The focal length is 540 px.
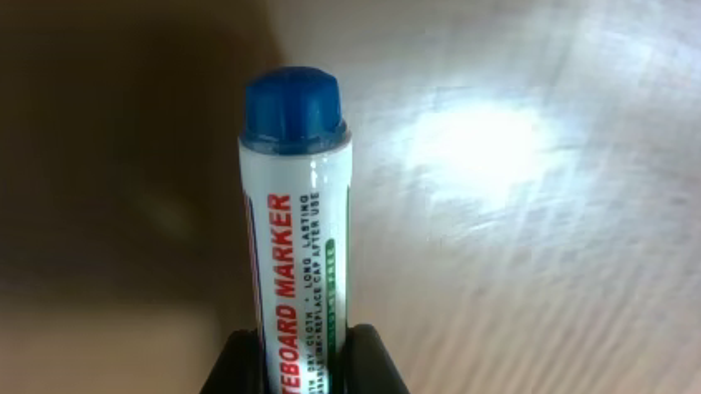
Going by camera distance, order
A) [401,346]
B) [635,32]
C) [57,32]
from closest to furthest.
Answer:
1. [57,32]
2. [635,32]
3. [401,346]

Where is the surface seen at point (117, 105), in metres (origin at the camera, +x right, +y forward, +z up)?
(-0.040, 0.089, 0.016)

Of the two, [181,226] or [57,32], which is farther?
[181,226]

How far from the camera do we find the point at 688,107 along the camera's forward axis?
0.367 ft

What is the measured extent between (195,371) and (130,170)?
51 mm

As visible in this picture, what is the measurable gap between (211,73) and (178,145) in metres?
0.01

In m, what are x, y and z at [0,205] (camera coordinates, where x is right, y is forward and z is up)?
(-0.064, 0.093, -0.002)

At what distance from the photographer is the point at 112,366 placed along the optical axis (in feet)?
0.38

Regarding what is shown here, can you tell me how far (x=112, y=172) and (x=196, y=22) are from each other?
31 mm

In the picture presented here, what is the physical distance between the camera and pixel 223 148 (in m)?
0.10

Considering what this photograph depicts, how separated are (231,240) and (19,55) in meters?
0.05

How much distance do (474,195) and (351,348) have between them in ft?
0.15

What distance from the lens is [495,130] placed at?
106 mm

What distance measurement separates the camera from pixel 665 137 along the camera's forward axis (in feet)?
0.38

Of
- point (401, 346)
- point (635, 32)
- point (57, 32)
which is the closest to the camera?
point (57, 32)

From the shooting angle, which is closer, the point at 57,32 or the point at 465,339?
the point at 57,32

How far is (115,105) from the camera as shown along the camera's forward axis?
0.292 feet

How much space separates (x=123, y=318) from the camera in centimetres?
11.0

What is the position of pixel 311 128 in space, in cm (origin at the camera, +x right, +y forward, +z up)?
(-0.5, 6.7, 0.9)

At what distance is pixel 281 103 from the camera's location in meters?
0.07

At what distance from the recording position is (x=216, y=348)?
4.66 inches

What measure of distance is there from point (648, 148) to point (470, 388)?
0.07 m

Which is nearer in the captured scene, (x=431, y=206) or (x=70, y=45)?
(x=70, y=45)
